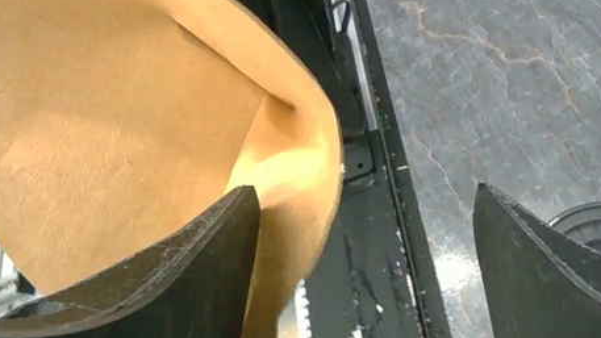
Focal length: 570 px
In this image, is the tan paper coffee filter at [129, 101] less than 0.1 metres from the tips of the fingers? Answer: Yes
